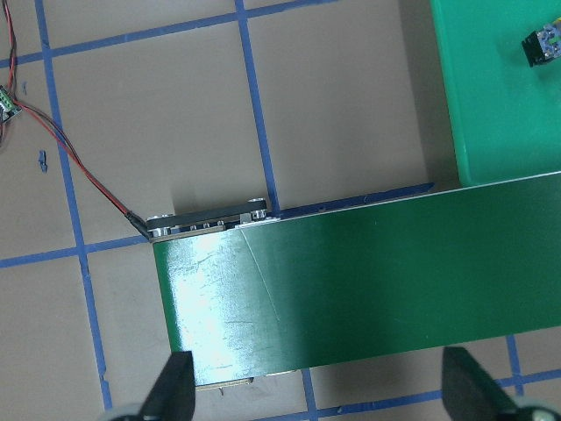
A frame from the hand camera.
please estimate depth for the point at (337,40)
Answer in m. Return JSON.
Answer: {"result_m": 0.479}
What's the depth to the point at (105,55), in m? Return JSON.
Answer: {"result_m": 0.489}
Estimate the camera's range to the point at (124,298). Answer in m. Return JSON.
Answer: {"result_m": 0.488}
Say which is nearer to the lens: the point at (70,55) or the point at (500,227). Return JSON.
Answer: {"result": "point at (500,227)"}
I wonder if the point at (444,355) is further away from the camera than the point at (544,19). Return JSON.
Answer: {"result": false}
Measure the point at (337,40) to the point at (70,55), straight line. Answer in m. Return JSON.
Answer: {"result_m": 0.321}
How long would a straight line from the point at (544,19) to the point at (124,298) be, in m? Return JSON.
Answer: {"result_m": 0.592}
